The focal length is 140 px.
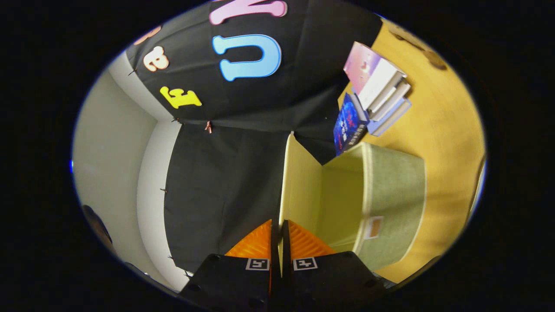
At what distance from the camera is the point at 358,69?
0.893 ft

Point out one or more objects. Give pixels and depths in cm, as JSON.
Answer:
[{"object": "green box", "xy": [390, 195], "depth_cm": 15.3}]

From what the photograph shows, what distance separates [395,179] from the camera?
0.161m

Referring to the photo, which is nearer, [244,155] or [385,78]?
[385,78]

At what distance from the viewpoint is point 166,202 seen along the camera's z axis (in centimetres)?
98.1

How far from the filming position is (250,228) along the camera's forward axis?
0.898 m

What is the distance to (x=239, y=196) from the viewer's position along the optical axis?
964mm

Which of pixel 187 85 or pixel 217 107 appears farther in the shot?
pixel 217 107

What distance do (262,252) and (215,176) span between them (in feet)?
3.513

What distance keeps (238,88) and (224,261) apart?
86.7 cm

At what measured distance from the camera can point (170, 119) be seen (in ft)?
4.377

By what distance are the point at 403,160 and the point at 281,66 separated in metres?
0.642

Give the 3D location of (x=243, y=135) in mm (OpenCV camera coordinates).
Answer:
(-300, -234, 1083)

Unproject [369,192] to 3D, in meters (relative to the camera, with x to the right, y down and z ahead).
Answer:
(0.113, 0.046, 0.154)

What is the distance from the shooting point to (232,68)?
0.521 meters

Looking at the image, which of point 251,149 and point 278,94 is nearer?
point 278,94

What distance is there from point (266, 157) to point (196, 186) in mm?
657

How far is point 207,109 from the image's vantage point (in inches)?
36.16
